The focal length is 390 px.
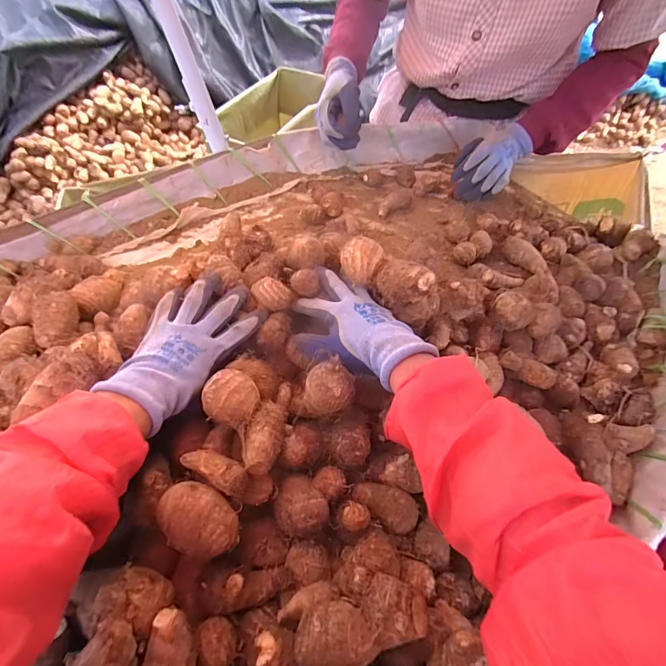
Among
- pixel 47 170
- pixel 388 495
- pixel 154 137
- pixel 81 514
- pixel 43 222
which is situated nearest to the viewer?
pixel 81 514

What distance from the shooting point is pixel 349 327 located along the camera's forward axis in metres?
0.398

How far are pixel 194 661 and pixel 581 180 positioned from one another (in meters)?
1.106

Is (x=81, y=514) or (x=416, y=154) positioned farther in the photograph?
(x=416, y=154)

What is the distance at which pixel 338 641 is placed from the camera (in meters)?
0.285

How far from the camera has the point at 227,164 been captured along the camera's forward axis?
2.356 ft

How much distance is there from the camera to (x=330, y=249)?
51.7cm

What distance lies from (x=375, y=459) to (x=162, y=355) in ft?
0.831

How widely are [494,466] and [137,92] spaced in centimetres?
216.6

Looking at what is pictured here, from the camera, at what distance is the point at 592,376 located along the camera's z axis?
50.2 centimetres

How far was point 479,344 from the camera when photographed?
0.535 meters

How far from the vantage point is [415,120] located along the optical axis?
2.652ft

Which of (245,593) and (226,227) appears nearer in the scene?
(245,593)

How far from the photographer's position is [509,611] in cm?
22.5

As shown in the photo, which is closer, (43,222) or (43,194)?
(43,222)

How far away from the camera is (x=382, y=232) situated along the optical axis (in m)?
0.704

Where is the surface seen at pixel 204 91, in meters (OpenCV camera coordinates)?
(-0.215, -0.403, 0.647)

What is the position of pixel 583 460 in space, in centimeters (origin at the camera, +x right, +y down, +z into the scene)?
(26.3, 13.4, 40.6)

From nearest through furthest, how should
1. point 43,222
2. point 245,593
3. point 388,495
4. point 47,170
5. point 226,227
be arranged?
1. point 245,593
2. point 388,495
3. point 226,227
4. point 43,222
5. point 47,170

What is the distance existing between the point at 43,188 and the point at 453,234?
1.890 m

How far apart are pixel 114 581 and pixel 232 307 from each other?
0.885 ft

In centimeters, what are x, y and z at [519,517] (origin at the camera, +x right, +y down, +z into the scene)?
(11.9, 11.7, 24.6)

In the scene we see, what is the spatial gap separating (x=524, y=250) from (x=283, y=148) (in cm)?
48.1
